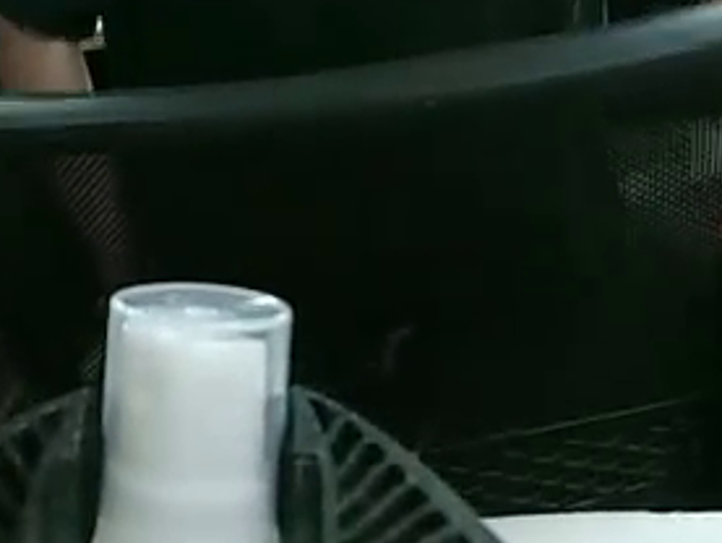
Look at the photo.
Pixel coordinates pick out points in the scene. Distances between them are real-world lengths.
Pixel (355, 110) lies at a distance from pixel (220, 272) of about 13.8 centimetres.
Comparing pixel (212, 116) with pixel (220, 272), the object at greater depth is pixel (220, 272).
Seen from the camera, pixel (95, 186) lies at a depth of 54.5 centimetres.
From the viewpoint of this photo, the black chair at (347, 231) is 55.3 centimetres away.
In terms of distance to the camera, between pixel (215, 207) and pixel (355, 110) the larger belongs to pixel (215, 207).
